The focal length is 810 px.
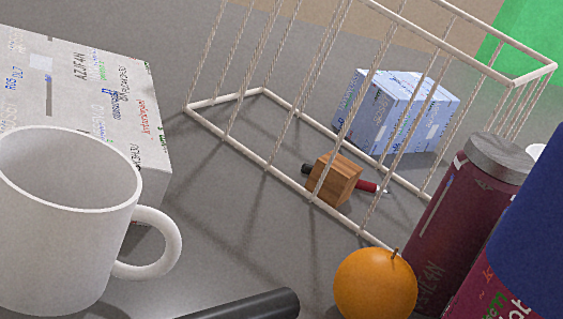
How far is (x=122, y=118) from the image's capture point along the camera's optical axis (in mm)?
636

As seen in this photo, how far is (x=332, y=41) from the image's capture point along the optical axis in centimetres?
85.9

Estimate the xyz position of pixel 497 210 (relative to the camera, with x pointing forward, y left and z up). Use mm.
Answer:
(603, -161, -38)

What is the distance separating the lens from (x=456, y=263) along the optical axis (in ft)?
2.052

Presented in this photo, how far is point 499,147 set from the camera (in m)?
0.615

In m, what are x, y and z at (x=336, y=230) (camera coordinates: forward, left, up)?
(0.719, -0.049, -0.063)

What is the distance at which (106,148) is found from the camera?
0.536 meters

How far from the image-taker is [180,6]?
1064mm

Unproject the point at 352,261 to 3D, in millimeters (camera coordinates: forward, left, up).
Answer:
(593, -52, -74)

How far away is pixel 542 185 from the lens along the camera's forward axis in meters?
0.402

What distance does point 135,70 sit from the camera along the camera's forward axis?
2.362 ft

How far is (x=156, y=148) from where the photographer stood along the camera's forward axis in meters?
0.616

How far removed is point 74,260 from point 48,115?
0.155 meters
